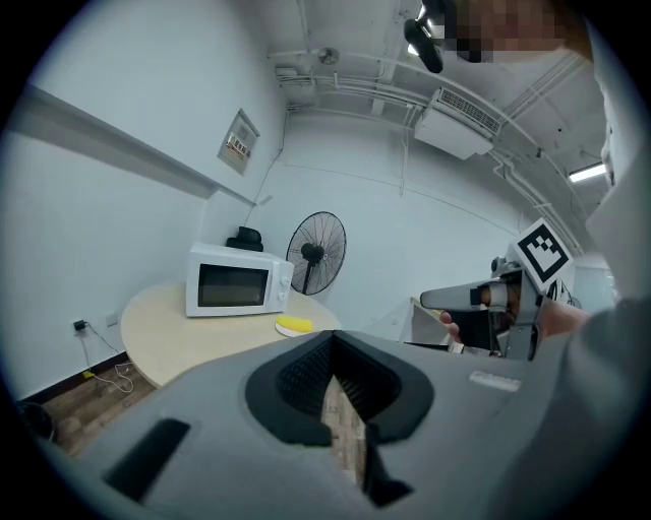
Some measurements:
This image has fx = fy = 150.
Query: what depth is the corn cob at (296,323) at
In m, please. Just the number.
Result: 0.61
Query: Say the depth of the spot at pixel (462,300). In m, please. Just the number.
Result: 0.14
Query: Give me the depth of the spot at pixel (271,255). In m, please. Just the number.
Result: 0.87
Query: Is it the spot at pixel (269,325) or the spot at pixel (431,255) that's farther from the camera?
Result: spot at pixel (431,255)
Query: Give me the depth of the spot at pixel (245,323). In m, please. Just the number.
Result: 0.55
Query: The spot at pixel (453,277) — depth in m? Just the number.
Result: 1.83
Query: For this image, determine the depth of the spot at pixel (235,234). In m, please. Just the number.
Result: 1.63
